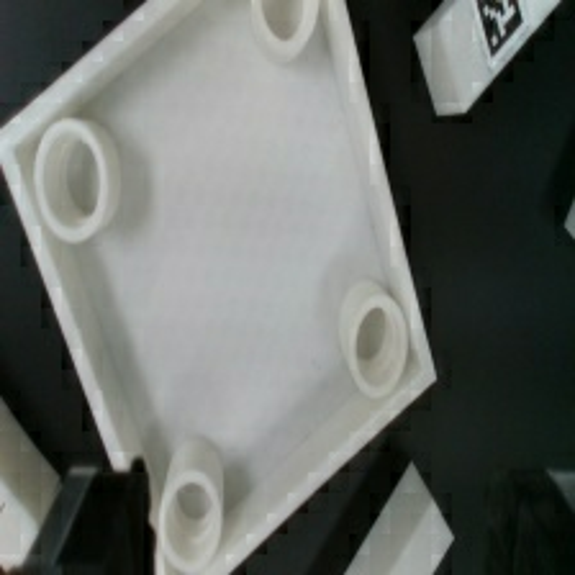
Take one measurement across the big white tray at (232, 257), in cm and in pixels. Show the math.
Actual size: about 17.0 cm
Edge pixels: (62, 333), (394, 210)
Size in pixels = sqrt((394 - 62)^2 + (333 - 210)^2) = 354 px
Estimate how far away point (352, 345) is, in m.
0.218
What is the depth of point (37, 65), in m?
0.209
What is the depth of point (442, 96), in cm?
22.8
